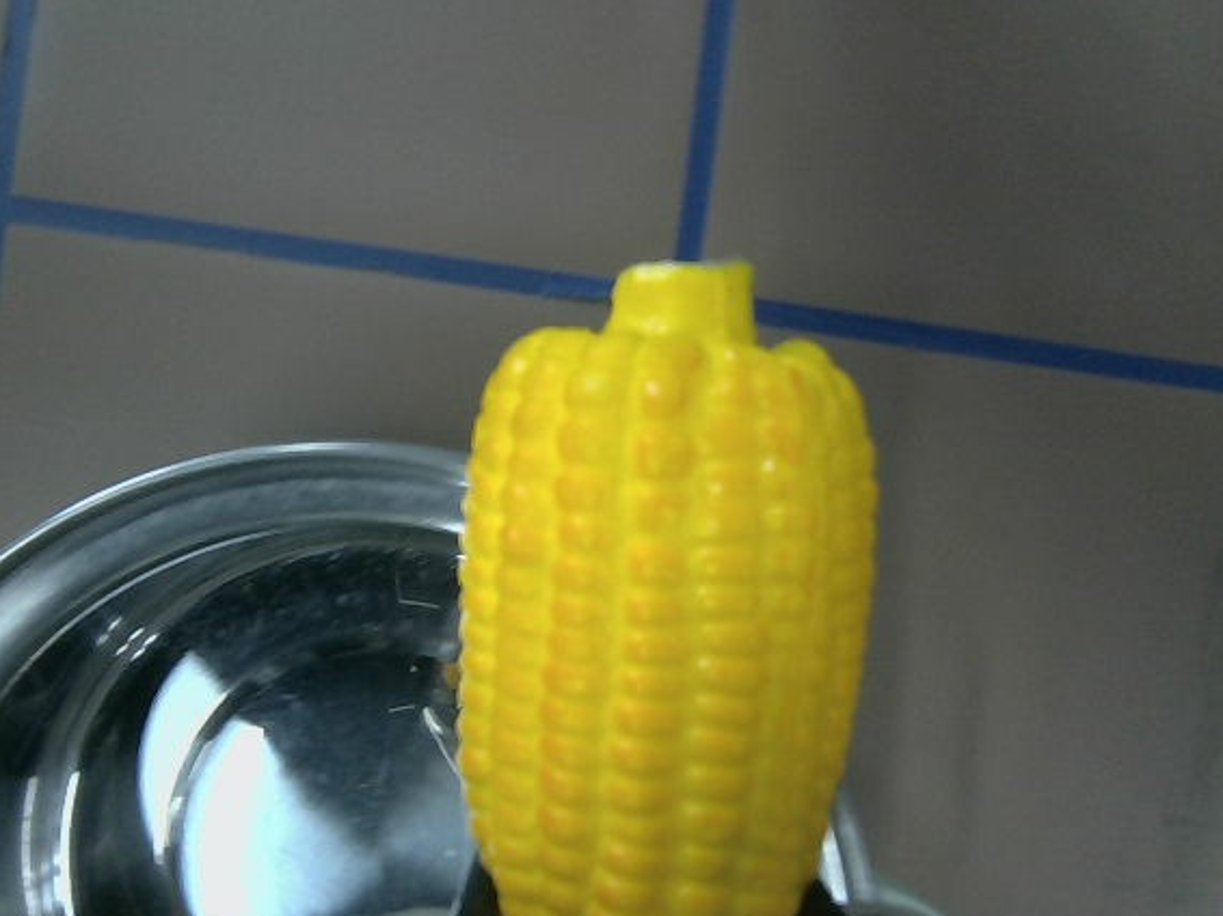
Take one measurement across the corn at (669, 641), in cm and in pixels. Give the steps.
Real span ≈ 5.1 cm
Endpoints: (463, 636), (865, 646)
Span in the image = √((865 - 463)² + (646 - 636)²) = 402 px
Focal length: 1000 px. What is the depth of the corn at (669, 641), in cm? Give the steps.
Distance from the camera = focal length · real span / span in the image = 1000 · 5.1 / 402 = 12.7 cm
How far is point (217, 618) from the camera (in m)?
0.30
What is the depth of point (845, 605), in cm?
12.3
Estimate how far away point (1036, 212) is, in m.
0.37
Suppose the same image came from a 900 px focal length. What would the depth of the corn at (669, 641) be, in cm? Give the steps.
Distance from the camera = focal length · real span / span in the image = 900 · 5.1 / 402 = 11.4 cm
